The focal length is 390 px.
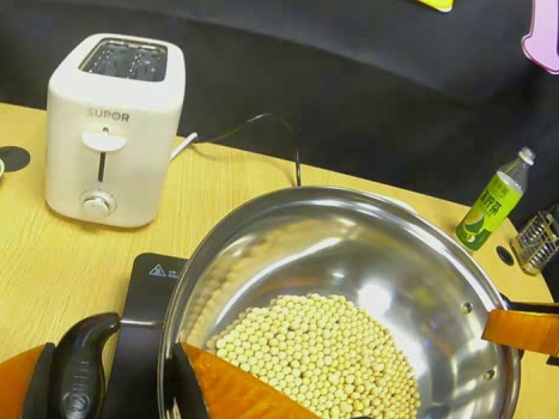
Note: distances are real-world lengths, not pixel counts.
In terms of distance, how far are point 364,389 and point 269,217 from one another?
0.465ft

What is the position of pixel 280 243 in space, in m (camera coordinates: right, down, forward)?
(0.001, 0.024, 0.245)

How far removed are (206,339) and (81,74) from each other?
0.25 meters

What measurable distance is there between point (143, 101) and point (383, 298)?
253 millimetres

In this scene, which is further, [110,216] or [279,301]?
[110,216]

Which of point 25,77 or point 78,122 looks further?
point 25,77

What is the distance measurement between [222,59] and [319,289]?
0.45 m

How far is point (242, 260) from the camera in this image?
0.23 metres

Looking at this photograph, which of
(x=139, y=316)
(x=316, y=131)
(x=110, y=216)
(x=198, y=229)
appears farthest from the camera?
(x=316, y=131)

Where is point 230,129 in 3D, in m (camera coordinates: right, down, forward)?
(-0.079, -0.152, 0.631)

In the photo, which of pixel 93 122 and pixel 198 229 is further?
pixel 198 229

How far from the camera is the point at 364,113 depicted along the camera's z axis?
689mm

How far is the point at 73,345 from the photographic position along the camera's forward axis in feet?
0.36

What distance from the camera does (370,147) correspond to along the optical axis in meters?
0.74

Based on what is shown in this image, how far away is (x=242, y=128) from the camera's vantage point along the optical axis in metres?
0.63

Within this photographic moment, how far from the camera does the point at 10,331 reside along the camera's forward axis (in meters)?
0.21

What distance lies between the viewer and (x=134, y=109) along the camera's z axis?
26.9 centimetres

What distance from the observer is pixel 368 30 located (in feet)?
1.94

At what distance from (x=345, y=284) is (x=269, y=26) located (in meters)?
0.46

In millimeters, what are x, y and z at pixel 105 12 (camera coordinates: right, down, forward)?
(-226, -330, 446)

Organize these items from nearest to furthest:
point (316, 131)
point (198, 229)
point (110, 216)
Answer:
point (110, 216)
point (198, 229)
point (316, 131)

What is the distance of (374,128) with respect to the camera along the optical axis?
71.3 cm

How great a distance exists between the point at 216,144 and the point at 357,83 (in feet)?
0.94
